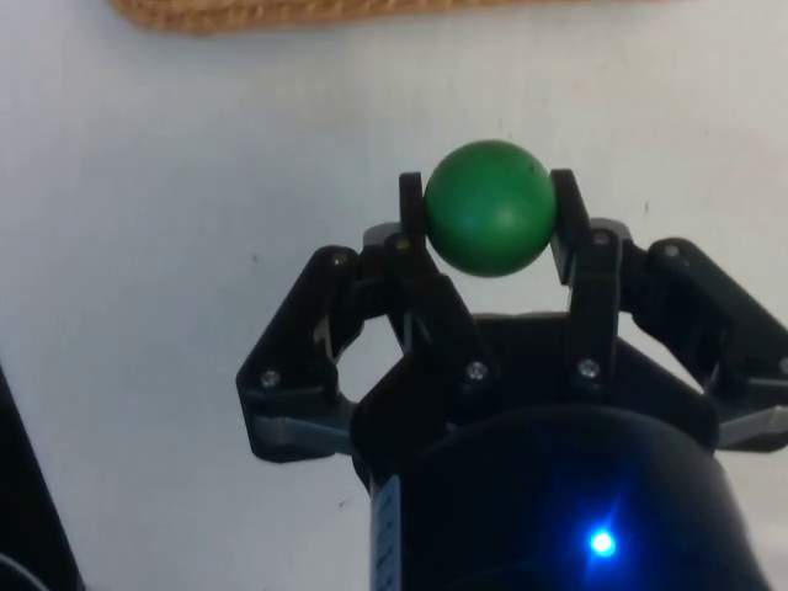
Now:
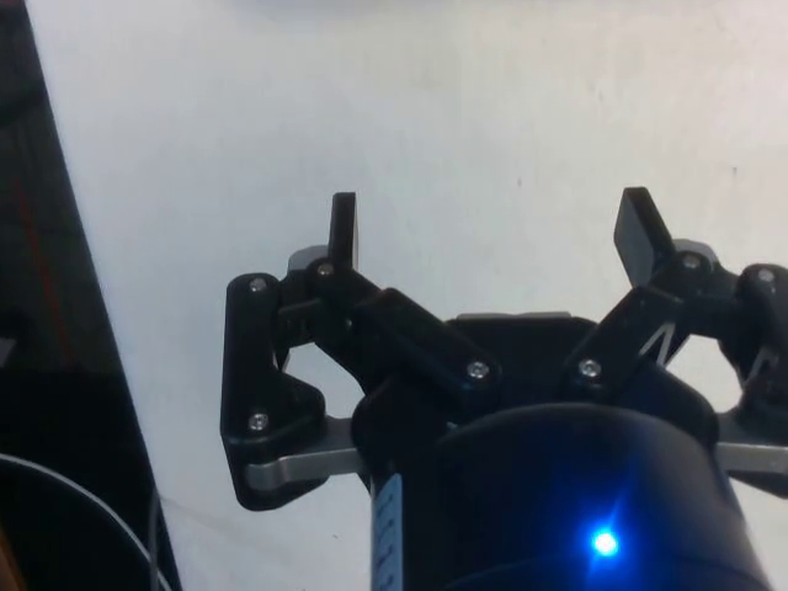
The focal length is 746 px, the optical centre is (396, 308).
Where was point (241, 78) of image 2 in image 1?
[136, 129]
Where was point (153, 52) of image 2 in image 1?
[37, 104]
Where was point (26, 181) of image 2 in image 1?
out of view
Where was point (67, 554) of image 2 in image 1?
out of view
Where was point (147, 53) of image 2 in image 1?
[30, 105]
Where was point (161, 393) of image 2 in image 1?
[70, 455]
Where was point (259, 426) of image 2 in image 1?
moved
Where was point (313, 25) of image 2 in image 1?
[210, 74]
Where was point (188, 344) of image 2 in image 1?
[96, 403]
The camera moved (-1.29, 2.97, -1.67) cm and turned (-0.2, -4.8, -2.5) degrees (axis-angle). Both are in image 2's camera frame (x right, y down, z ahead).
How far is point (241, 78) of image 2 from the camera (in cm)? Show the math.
Match in image 1: (136, 129)
Lens distortion: small
Corrected for the turn = (136, 129) rotated by (0.2, 4.8, 2.5) degrees = (212, 121)
Disparity in y = 121 - 78 = 43 px
Pixels from centre = 121 - 308 = -187 px
Depth = (focal length * move down - pixels from centre * move ahead) / disparity = (746 * 2.97 - (-187) * (-1.67)) / 43 = (2215.62 - 312.29) / 43 = 1903.33 / 43 = 44.3 cm
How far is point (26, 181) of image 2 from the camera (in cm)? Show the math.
Match in image 1: out of view, so can't triangulate
Estimated depth ≈ 143.0 cm
